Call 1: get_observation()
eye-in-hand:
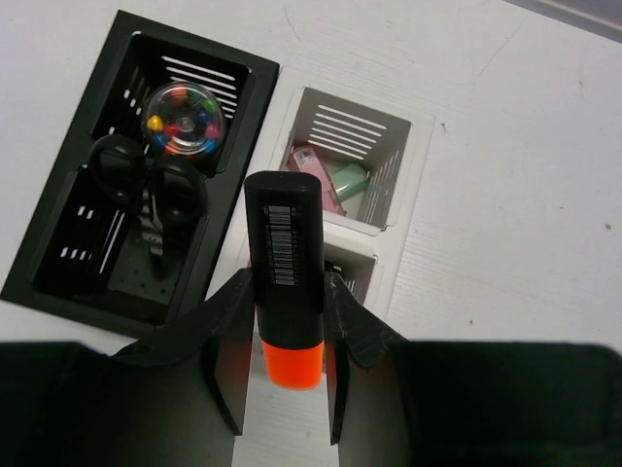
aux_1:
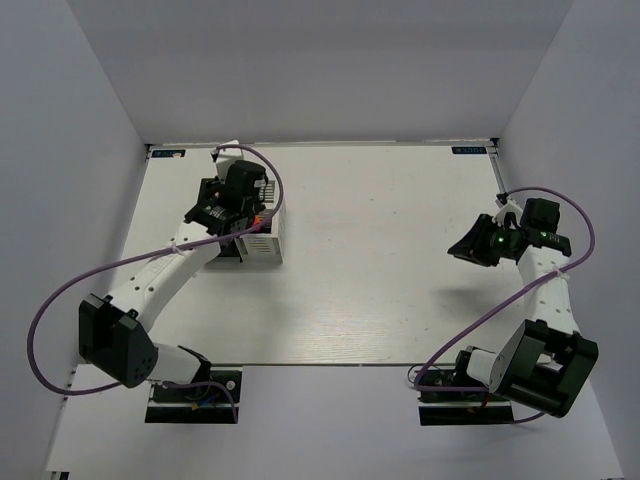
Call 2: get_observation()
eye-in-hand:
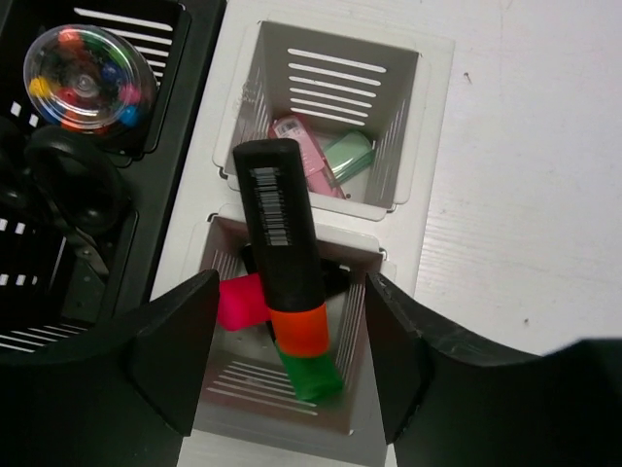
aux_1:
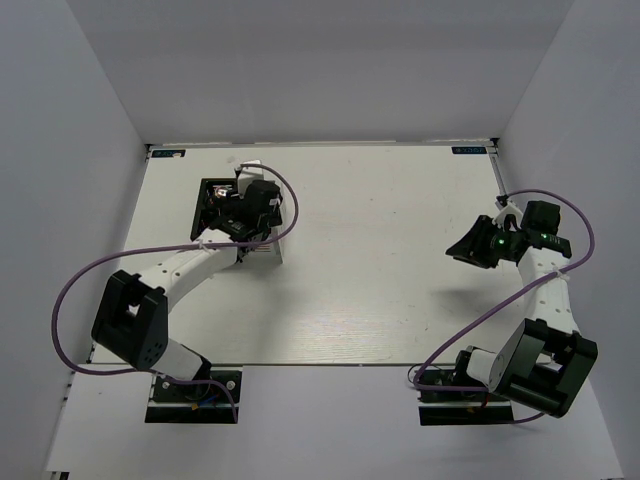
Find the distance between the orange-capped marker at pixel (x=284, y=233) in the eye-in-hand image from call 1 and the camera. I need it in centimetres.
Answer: Approximately 12.6 cm.
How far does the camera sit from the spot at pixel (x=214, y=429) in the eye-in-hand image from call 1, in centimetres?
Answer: Approximately 8.0 cm.
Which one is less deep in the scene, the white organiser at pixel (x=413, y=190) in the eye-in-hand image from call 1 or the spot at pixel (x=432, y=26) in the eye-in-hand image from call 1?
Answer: The white organiser at pixel (x=413, y=190) in the eye-in-hand image from call 1.
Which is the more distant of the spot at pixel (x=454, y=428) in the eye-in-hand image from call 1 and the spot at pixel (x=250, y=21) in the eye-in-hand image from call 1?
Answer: The spot at pixel (x=250, y=21) in the eye-in-hand image from call 1.
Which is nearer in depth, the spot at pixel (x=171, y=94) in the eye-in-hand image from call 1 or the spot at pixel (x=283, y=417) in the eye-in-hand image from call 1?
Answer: The spot at pixel (x=171, y=94) in the eye-in-hand image from call 1.
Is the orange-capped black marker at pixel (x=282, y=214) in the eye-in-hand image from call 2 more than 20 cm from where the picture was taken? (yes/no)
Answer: No.
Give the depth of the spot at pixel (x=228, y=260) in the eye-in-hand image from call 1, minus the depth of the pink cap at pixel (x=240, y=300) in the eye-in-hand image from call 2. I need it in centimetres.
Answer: 5.9 cm.
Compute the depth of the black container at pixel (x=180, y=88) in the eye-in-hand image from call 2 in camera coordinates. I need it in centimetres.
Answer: Approximately 17.0 cm.
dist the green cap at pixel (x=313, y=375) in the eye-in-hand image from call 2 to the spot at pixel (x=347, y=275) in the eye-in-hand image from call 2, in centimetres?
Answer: Approximately 9.5 cm.
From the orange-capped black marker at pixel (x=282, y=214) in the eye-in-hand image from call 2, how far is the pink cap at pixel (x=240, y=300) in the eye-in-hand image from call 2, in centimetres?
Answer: Approximately 5.0 cm.
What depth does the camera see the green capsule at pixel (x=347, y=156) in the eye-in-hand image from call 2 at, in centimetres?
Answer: Approximately 25.9 cm.
